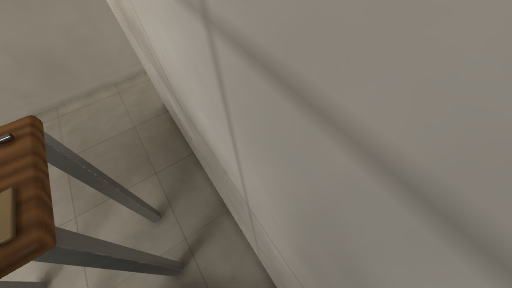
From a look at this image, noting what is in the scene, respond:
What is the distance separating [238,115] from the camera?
141 millimetres

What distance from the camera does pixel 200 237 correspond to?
46.01 inches

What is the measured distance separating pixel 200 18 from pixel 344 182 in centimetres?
10.8

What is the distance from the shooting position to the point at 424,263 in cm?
6.0

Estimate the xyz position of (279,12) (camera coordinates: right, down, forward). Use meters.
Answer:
(0.007, -0.037, 0.059)

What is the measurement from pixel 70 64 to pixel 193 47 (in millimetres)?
2176

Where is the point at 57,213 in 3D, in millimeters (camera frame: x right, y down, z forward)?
(-1216, 426, 1279)

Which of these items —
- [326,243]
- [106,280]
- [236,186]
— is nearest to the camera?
[326,243]

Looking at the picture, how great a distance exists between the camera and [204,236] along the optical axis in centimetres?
117.1

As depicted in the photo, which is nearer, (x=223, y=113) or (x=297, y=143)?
(x=297, y=143)

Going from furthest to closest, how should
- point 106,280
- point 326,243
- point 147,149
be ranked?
point 147,149 > point 106,280 > point 326,243

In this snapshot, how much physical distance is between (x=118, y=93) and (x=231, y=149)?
6.904 feet

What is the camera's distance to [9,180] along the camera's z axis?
1.485 ft

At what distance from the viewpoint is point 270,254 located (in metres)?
0.446

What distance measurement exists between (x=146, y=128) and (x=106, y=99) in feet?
1.884

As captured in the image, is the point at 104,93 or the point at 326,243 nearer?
the point at 326,243

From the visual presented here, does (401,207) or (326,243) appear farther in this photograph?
(326,243)

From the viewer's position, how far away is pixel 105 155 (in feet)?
4.944

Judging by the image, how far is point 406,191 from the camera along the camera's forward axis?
53 mm

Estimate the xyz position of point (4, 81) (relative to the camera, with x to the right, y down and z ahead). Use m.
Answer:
(-1.835, -0.456, 1.524)

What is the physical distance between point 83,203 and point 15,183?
106.9 cm

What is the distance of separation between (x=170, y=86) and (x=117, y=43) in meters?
1.780

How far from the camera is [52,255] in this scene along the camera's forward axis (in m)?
0.434
